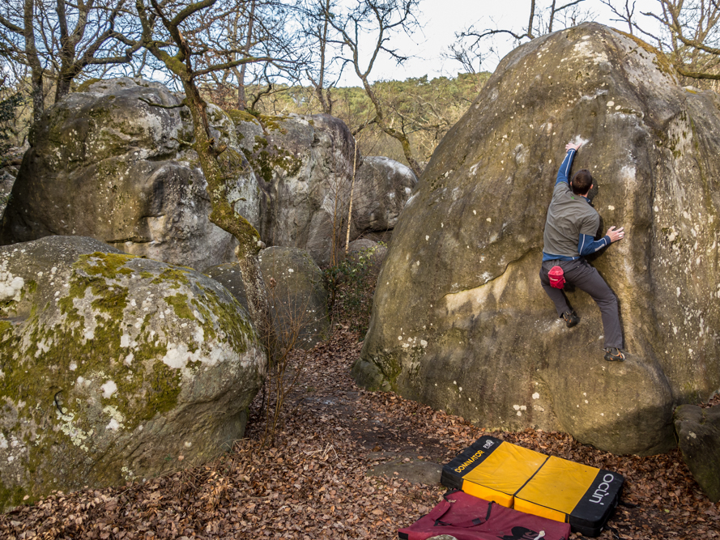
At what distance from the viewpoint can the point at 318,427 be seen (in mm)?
6277

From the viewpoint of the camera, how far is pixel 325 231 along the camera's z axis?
47.6 ft

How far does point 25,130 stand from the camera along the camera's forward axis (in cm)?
1946

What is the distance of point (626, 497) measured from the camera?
4778 millimetres

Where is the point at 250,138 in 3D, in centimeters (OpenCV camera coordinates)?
(-297, -359, 1342)

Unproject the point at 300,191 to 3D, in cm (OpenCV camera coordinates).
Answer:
(-168, -223, 1407)

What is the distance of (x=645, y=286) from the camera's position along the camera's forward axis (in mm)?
5711

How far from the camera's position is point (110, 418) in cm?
436

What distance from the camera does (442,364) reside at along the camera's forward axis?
6.96 metres

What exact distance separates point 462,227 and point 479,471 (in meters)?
3.33

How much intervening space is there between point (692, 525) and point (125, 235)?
1042cm

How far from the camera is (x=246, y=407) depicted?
5.31 metres

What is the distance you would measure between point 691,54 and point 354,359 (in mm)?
11435

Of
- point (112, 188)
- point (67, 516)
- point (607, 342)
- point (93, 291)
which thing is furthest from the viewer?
point (112, 188)

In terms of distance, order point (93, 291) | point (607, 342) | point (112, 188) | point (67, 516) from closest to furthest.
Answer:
point (67, 516), point (93, 291), point (607, 342), point (112, 188)

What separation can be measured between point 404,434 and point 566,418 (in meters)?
1.94

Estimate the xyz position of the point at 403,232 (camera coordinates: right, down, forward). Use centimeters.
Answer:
(69, -59, 790)

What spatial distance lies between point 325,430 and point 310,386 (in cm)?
182

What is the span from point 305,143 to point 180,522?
11.6m

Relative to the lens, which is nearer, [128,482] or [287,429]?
[128,482]

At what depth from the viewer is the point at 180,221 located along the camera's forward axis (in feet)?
35.8

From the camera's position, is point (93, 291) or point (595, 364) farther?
point (595, 364)

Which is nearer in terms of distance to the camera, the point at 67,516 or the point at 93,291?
the point at 67,516
